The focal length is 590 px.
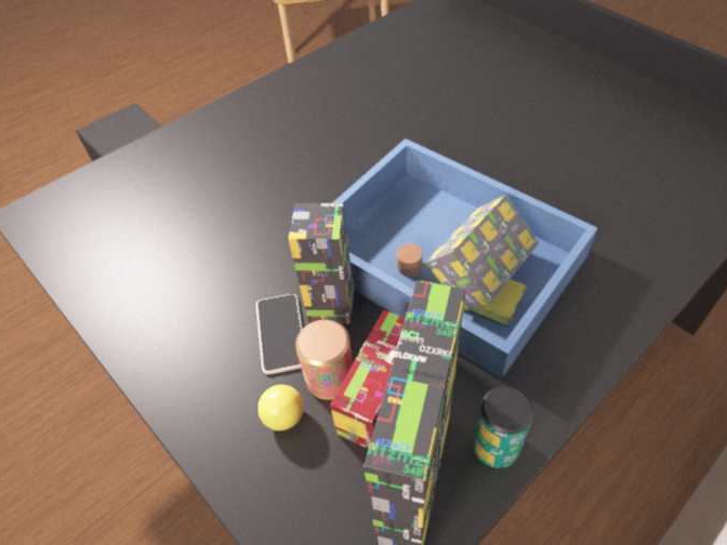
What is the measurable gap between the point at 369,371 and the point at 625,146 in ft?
2.567

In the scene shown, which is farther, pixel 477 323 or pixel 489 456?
pixel 477 323

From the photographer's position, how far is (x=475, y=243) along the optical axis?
901mm

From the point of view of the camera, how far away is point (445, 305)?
0.598 meters

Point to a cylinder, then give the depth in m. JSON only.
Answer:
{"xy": [409, 260], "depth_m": 0.986}

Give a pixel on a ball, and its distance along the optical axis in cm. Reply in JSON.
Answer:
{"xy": [280, 408], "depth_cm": 81.3}

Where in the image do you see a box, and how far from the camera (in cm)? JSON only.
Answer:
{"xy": [367, 382], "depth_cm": 78.3}

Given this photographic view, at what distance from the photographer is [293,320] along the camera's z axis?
963mm

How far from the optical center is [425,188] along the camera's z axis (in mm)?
1145

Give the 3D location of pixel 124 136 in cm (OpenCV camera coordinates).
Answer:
(-72.7, -41.5, 184.9)

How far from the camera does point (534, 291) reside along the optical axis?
97.6cm

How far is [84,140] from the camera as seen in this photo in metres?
1.855

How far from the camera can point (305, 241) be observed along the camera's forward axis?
2.642 feet

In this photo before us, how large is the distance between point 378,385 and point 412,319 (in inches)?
8.57

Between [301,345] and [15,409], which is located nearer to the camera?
[301,345]

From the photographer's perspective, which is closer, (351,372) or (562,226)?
(351,372)

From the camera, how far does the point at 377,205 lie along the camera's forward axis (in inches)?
44.20

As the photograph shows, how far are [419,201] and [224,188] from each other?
386mm

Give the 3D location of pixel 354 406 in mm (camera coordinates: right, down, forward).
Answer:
(-12, 173, 763)

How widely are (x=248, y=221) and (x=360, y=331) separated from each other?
0.332m
